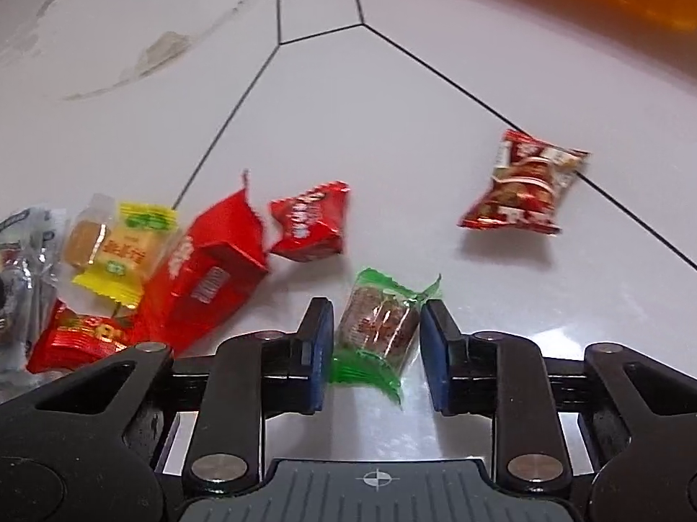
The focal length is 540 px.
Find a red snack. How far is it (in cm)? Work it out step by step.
Position in the image: (311, 219)
Opposite edges: (278, 222), (343, 221)
Apparent size = √((343 - 278)² + (222 - 221)²) = 65 px
True size ≈ 2.3 cm
Distance = focal length × true size / apparent size = 540 × 2.3 / 65 = 19.1 cm
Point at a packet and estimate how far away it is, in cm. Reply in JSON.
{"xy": [379, 320], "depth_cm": 14.2}
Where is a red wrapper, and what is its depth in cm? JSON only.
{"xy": [211, 271], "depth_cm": 17.3}
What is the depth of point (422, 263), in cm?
19.3
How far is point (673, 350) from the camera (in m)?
0.16
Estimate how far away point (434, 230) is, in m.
0.20
